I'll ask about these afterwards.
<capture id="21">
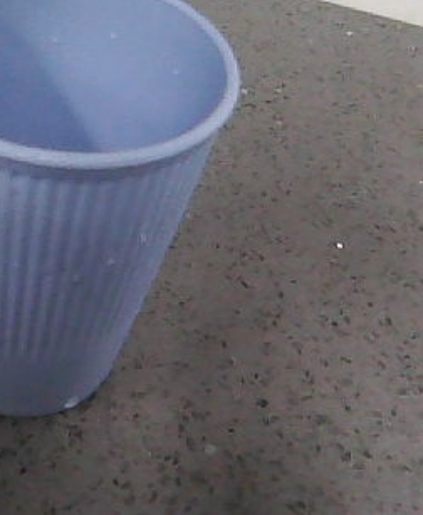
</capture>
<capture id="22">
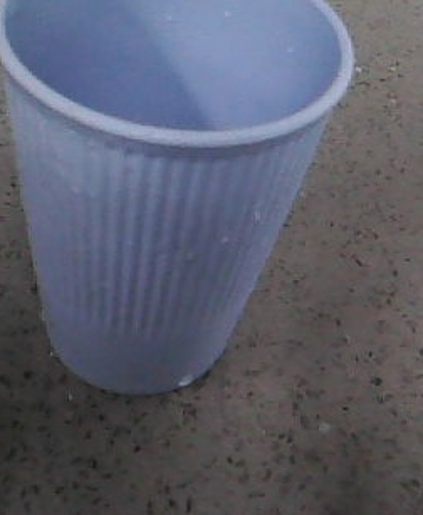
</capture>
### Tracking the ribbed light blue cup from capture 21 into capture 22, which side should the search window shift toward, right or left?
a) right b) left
a

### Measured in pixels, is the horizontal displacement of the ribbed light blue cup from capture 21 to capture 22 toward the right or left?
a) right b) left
a

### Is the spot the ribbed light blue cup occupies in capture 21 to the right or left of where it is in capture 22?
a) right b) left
b

